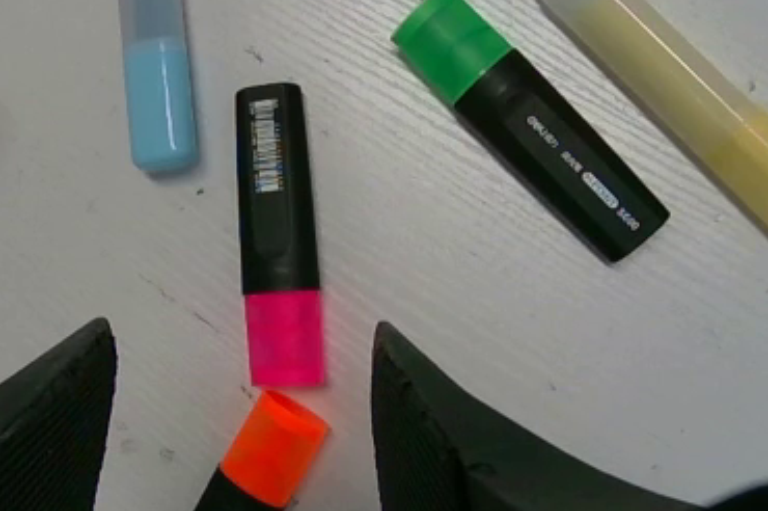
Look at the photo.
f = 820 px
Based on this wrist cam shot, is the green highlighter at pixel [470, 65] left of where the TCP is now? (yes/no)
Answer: no
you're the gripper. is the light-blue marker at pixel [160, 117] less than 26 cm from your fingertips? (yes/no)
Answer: yes
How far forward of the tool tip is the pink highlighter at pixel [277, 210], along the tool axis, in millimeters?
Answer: ~106 mm
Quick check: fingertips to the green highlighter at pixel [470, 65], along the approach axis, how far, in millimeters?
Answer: ~132 mm
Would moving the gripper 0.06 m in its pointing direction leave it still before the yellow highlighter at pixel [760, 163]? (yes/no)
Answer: yes
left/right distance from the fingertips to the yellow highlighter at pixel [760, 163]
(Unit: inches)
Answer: right: 5.9 in
